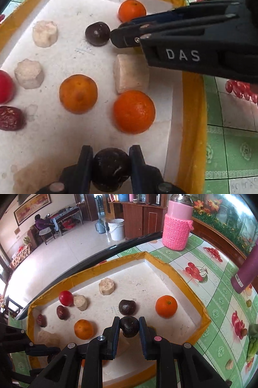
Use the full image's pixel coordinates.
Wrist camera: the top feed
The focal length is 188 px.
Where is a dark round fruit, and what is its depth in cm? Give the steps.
Location: (98, 34)
Opposite edges: (85, 39), (110, 29)
Size in the image = sqrt((110 - 85)**2 + (39 - 29)**2) = 27 px
Real size ~ 2.8 cm
Distance from the camera = focal length * real size / size in the image = 188 * 2.8 / 27 = 19.5 cm
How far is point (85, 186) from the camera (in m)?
0.09
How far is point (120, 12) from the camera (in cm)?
21.4
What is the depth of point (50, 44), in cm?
18.8
